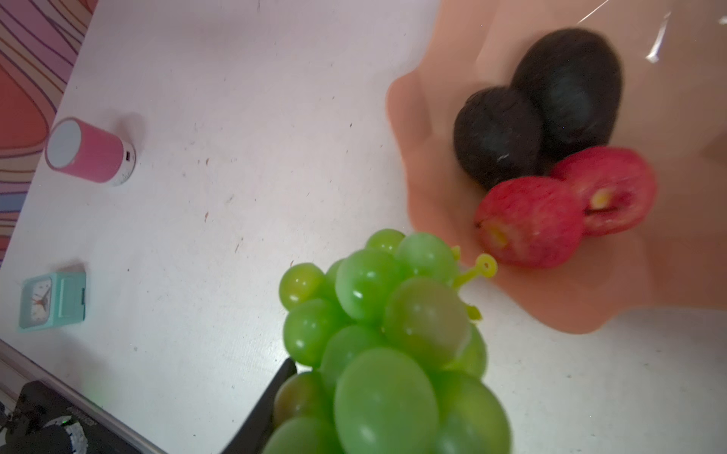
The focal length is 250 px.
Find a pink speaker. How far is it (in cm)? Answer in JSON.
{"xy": [90, 151], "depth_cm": 29.0}
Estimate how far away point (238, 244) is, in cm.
28.4
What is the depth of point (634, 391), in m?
0.187
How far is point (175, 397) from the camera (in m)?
0.276
